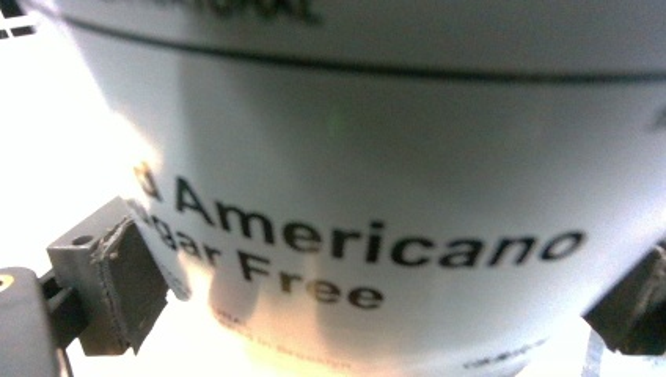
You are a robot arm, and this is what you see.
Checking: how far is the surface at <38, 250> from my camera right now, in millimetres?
336 mm
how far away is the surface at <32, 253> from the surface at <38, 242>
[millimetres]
14 mm
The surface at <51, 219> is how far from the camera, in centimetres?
36.9 cm
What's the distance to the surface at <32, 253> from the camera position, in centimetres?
33.3 cm
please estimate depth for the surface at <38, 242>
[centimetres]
34.3 cm
